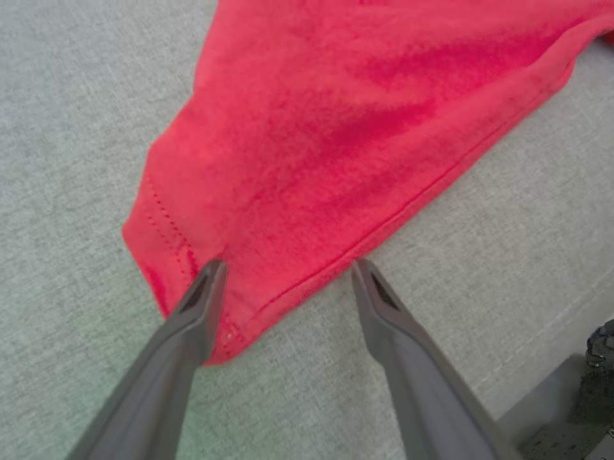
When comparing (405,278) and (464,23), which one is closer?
(405,278)

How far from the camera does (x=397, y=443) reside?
99 millimetres

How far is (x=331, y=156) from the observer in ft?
0.386

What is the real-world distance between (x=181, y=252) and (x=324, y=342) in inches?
2.17

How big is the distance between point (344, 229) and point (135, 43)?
11.9cm

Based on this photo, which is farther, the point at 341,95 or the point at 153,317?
the point at 341,95

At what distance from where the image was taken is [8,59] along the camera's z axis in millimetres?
117

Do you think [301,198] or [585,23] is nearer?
[301,198]

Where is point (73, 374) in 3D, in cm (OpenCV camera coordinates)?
(-6.9, 4.3, 8.7)

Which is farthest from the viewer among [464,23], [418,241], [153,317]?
[464,23]

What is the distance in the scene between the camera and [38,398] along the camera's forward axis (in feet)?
0.276

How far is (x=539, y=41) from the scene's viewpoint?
14.8 centimetres

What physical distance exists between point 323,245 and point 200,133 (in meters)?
0.059

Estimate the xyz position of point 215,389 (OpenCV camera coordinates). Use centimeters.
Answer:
(-2.8, 5.0, 9.6)

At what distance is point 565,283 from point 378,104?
0.312 ft

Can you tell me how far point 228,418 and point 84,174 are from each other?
0.309 ft

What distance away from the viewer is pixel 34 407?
0.274 ft

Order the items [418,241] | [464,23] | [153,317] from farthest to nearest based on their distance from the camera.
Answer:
[464,23], [418,241], [153,317]

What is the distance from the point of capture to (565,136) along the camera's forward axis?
0.461 feet

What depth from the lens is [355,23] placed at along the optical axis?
136mm

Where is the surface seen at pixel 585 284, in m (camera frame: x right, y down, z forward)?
(0.103, 0.020, 0.122)

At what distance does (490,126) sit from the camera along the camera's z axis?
5.13 inches

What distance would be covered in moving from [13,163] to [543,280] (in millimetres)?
195
